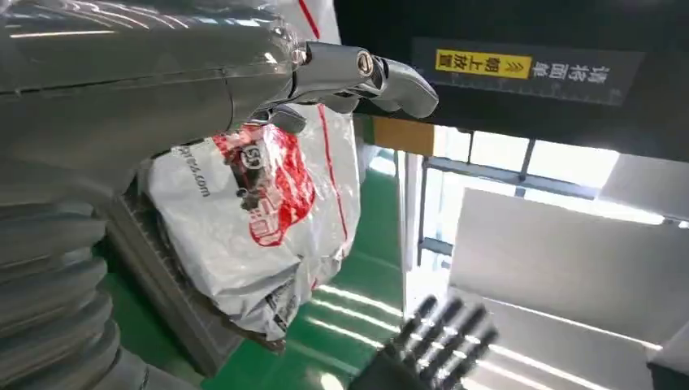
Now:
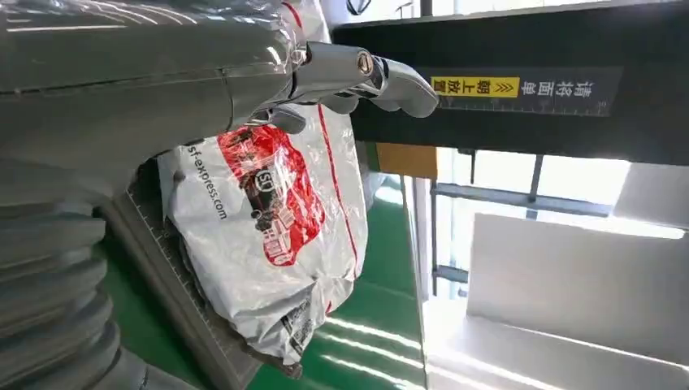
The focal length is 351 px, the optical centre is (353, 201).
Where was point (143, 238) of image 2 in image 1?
[117, 212]
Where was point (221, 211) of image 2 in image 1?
[203, 188]
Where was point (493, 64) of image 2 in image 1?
[505, 40]
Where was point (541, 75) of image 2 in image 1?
[557, 55]
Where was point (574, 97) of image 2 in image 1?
[587, 82]
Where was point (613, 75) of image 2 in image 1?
[631, 62]
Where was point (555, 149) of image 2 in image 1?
[557, 136]
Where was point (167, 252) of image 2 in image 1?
[144, 227]
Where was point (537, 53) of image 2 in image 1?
[554, 31]
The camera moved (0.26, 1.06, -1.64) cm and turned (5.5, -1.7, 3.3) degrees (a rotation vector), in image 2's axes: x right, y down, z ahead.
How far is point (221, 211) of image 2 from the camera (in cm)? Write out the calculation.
Match in image 1: (203, 188)
Lens distortion: small
With the camera's turn undone = (203, 188) rotated by (-5.5, 1.7, -3.3) degrees = (215, 230)
Shift in y = 230 - 211 = 19 px
Pixels from centre = 230 - 201 = 29 px
Depth = (focal length * move down - pixels from centre * move ahead) / shift = (351 * 1.06 - 29 * (-1.64)) / 19 = (372.06 - (-47.56)) / 19 = 419.62 / 19 = 22.1 cm
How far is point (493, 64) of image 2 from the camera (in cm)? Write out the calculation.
Match in image 1: (505, 40)
Lens distortion: small
With the camera's turn undone = (505, 40) rotated by (-5.5, 1.7, -3.3) degrees = (503, 69)
Shift in x = 503 - 493 = 10 px
Pixels from centre = 503 - 353 = 150 px
Depth = (focal length * move right - pixels from centre * move ahead) / shift = (351 * 0.26 - 150 * (-1.64)) / 10 = (91.26 - (-246)) / 10 = 337.26 / 10 = 33.7 cm
